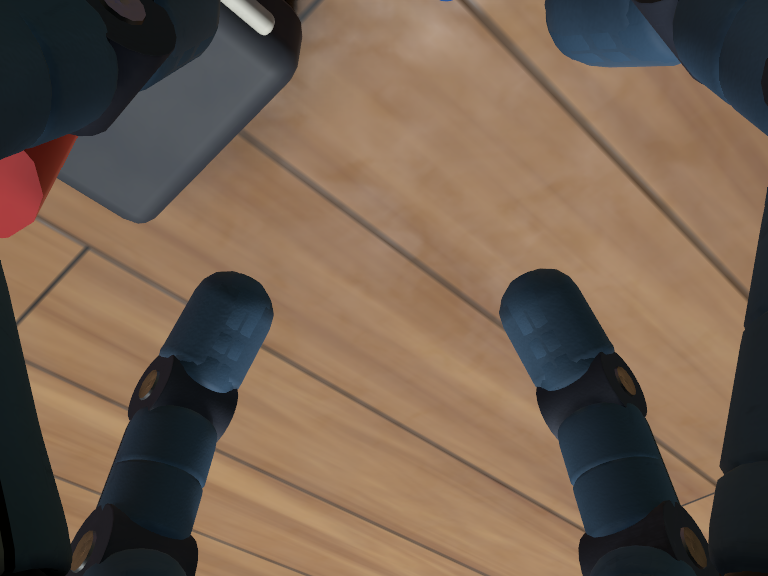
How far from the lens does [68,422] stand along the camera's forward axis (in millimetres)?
530

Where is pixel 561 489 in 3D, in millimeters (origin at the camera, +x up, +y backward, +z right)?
(-165, -600, 145)

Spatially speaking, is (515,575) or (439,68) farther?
(515,575)

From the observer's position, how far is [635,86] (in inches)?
13.46

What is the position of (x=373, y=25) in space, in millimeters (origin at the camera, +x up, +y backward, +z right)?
(115, -320, -5)

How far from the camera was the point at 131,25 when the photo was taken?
0.089m

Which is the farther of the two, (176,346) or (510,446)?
(510,446)

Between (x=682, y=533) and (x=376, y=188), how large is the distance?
0.913 ft

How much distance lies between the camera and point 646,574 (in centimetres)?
11.7

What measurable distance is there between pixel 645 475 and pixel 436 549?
1.901ft

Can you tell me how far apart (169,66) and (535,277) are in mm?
86

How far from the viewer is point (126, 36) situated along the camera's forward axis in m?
0.087

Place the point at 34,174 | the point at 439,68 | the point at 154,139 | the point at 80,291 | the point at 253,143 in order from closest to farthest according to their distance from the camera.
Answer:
the point at 34,174 < the point at 154,139 < the point at 439,68 < the point at 253,143 < the point at 80,291

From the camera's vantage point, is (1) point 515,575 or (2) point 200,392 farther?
(1) point 515,575

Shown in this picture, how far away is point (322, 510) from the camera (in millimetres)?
622

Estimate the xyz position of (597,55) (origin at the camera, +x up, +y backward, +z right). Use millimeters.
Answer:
(34, -108, 31)

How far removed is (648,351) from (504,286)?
0.117 meters

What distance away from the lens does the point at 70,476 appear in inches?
22.90

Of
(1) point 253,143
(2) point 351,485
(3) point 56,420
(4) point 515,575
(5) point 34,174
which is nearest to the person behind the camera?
(5) point 34,174

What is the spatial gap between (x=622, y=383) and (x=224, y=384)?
0.080 metres

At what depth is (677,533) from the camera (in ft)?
0.414

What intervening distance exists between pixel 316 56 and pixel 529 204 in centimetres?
13.7

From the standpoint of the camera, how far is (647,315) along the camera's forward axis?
453 mm
